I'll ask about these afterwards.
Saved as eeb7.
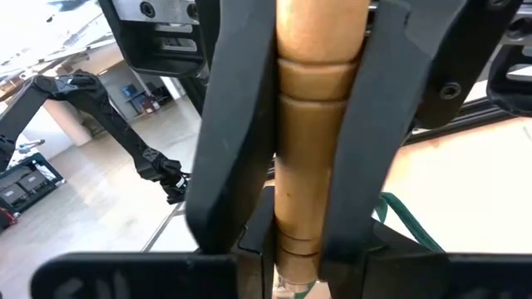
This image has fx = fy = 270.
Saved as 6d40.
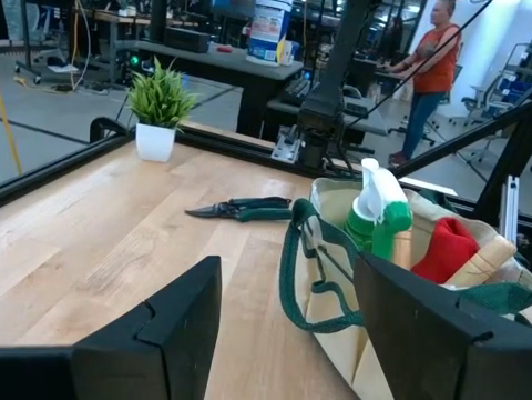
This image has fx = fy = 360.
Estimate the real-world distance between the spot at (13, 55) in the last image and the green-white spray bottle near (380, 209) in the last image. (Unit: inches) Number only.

237.5

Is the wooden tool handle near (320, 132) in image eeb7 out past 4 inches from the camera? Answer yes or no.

no

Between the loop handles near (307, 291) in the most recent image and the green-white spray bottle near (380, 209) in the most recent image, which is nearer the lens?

green-white spray bottle

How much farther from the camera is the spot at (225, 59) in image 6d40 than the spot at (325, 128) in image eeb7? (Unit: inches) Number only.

41.3

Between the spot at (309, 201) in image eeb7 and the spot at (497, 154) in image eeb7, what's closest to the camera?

spot at (309, 201) in image eeb7

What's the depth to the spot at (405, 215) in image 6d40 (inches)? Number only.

8.7

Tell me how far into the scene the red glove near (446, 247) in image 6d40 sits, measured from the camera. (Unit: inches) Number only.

11.8

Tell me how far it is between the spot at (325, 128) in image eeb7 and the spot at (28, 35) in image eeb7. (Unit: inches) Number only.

237.4

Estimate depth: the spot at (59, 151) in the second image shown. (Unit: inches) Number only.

103.0

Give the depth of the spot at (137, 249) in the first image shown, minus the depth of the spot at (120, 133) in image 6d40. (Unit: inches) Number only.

68.9

